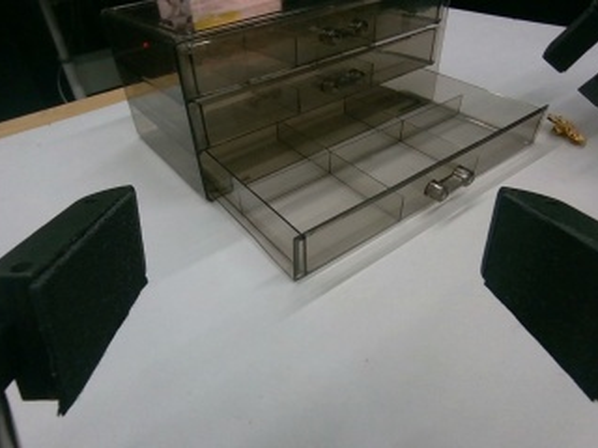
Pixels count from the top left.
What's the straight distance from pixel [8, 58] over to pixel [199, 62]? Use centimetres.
158.9 centimetres
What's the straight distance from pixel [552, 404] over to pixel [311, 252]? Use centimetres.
12.0 centimetres
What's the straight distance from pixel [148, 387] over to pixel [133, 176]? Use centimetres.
18.3 centimetres
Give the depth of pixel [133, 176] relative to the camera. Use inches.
12.1 inches
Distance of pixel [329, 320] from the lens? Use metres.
0.196 metres
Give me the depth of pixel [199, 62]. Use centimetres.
22.5 centimetres
